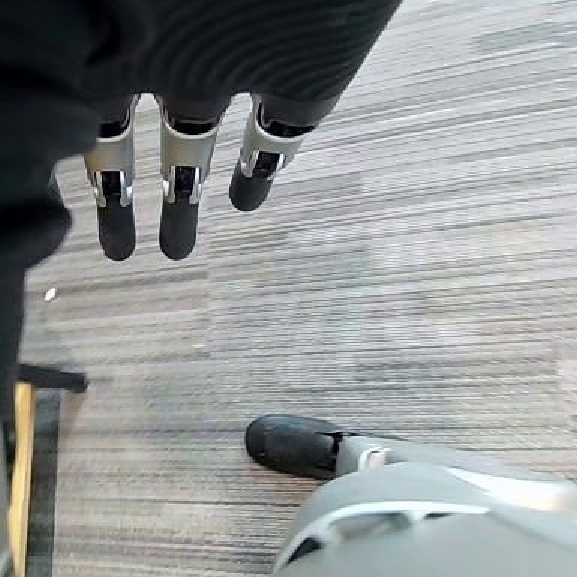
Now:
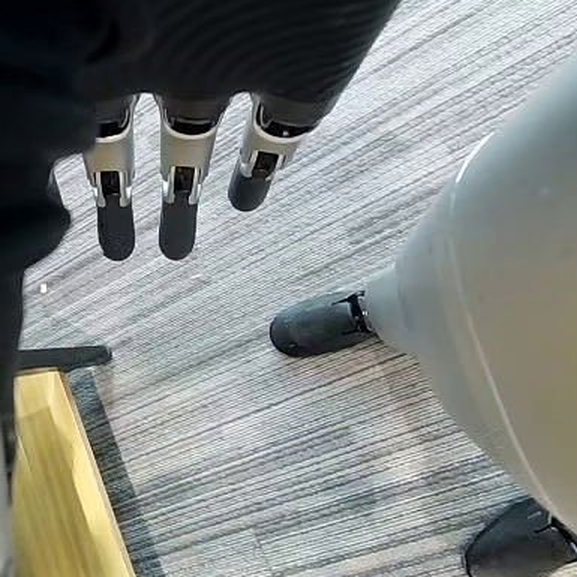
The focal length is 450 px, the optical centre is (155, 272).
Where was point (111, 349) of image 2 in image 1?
[89, 381]
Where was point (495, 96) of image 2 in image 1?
[541, 299]
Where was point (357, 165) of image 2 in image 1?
[389, 307]
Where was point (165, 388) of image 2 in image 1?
[125, 442]
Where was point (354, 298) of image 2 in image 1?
[339, 436]
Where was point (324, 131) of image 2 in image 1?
[370, 262]
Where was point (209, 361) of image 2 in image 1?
[177, 433]
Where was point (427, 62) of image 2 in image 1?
[489, 240]
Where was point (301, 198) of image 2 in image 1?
[325, 316]
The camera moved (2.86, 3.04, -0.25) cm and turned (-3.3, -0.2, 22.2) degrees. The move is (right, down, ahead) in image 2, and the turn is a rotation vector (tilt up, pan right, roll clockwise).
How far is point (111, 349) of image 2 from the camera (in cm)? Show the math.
In image 1: (89, 381)
Lens distortion: small
Without the rotation = (89, 381) rotated by (3.3, 0.2, -22.2) degrees = (132, 371)
Parallax in y = 371 - 349 = 22 px
Pixels from centre = 371 - 272 = 99 px
Depth = (focal length * move down - pixels from centre * move ahead) / parallax = (450 * 3.04 - 99 * (-0.25)) / 22 = (1368 - (-24.75)) / 22 = 1392.75 / 22 = 63.3 cm
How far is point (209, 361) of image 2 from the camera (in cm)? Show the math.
In image 1: (177, 433)
Lens distortion: small
Without the rotation = (177, 433) rotated by (3.3, 0.2, -22.2) degrees = (231, 385)
Parallax in y = 385 - 361 = 24 px
Pixels from centre = 385 - 272 = 113 px
Depth = (focal length * move down - pixels from centre * move ahead) / parallax = (450 * 3.04 - 113 * (-0.25)) / 24 = (1368 - (-28.25)) / 24 = 1396.25 / 24 = 58.2 cm
